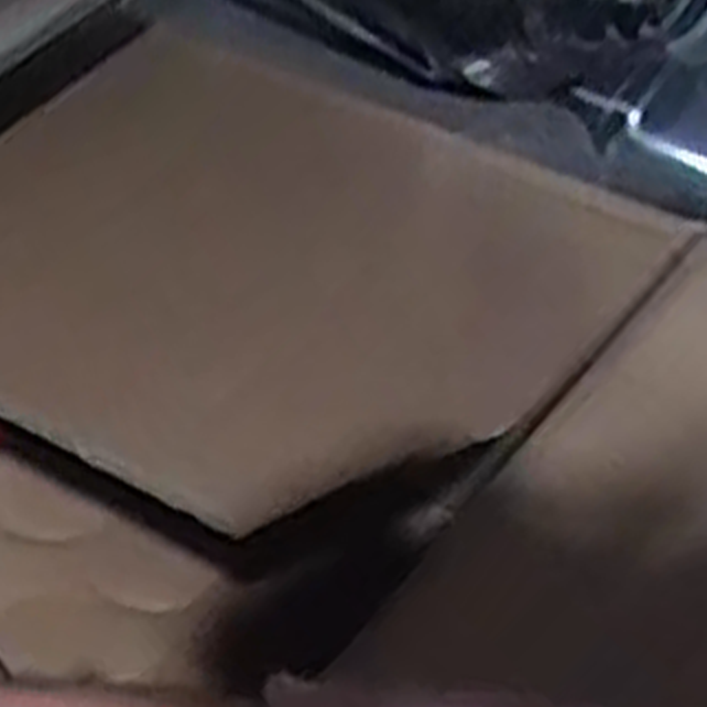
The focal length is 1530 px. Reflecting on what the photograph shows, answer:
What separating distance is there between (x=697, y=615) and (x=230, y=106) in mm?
270

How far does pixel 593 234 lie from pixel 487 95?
151 mm

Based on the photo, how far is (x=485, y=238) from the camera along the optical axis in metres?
0.547

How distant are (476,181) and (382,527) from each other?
198 millimetres

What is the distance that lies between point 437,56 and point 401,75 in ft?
0.078

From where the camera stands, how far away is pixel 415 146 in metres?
0.569

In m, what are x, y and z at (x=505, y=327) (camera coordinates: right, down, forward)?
(0.052, -0.009, 0.534)

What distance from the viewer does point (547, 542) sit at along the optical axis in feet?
1.546

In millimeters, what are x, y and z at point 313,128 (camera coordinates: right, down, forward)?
(-15, -85, 585)

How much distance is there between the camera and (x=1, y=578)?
0.694 m

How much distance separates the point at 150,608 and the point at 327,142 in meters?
0.237

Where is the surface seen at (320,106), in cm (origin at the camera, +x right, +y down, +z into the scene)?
(-1.3, -9.4, 58.8)

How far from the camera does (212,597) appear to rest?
688mm

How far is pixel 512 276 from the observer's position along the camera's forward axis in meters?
0.541

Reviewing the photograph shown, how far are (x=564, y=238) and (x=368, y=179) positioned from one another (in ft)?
0.243

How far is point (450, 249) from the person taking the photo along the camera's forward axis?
1.800ft

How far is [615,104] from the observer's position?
807 millimetres

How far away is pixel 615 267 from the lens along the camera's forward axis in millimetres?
548
